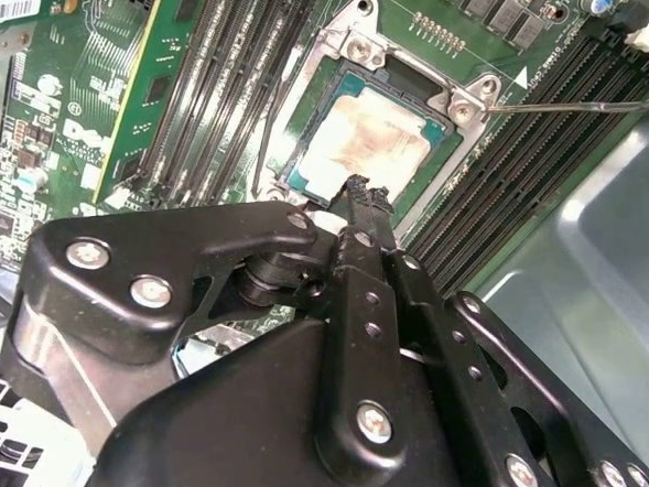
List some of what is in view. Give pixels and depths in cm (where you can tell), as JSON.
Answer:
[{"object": "thin wire locking lever", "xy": [583, 106]}, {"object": "cpu", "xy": [369, 139], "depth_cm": 17.1}]

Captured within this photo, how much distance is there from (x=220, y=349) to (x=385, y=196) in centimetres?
14.3

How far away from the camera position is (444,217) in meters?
0.198

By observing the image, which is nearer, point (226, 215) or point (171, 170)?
point (226, 215)

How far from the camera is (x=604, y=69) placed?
159 millimetres

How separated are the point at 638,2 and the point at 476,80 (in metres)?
0.053

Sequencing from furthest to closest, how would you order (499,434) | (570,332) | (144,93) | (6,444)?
(6,444)
(570,332)
(144,93)
(499,434)

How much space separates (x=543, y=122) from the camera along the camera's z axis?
17.0cm

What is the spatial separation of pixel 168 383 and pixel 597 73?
17.8 centimetres

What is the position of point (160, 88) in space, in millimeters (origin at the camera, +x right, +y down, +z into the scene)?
(-58, -55, 153)

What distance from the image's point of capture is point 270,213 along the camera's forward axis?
110 mm

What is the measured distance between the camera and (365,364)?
7.2 cm

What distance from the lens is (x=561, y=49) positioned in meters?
0.158

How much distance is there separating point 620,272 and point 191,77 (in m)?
0.176

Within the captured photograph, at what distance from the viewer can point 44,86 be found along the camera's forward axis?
0.544ft

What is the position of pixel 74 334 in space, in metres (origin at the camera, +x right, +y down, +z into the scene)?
(-0.038, 0.014, 0.066)

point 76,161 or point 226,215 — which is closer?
point 226,215

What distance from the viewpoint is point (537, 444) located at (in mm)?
95
